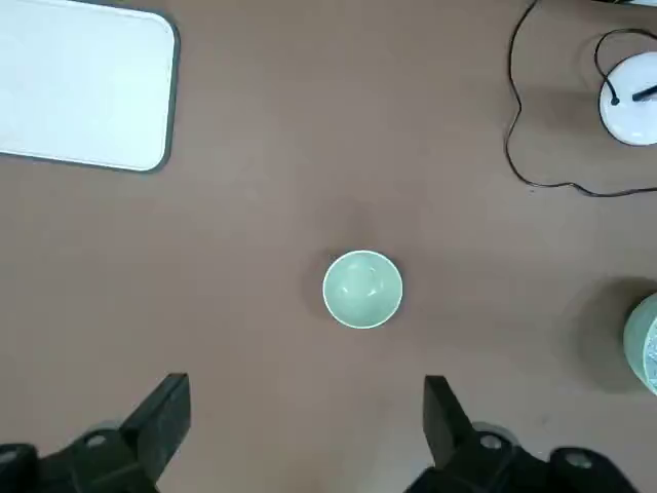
Tell me the width of the small mint-green bowl at (361, 289) in the real world. I need it in centimetres.
Answer: 12.4
What depth would a depth sensor at the camera report for the small mint-green bowl at (361, 289)? I need it in centimetres.
Answer: 64.4
